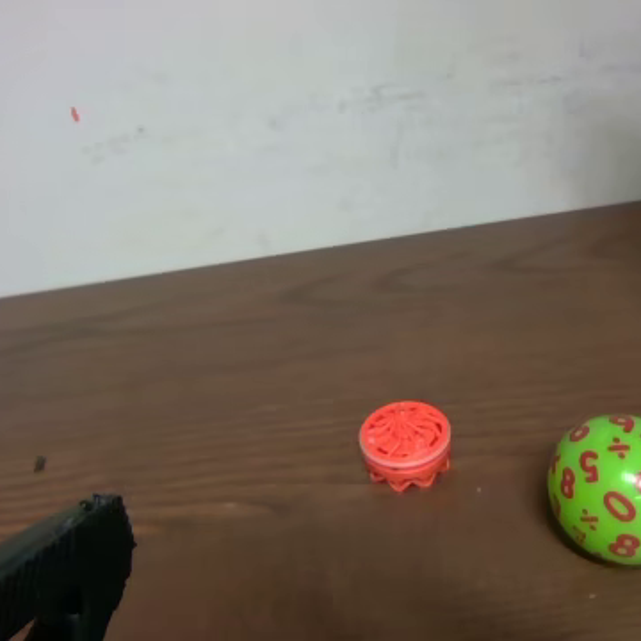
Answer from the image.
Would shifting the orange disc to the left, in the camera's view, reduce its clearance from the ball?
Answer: no
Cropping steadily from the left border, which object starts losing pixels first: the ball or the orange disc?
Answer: the orange disc
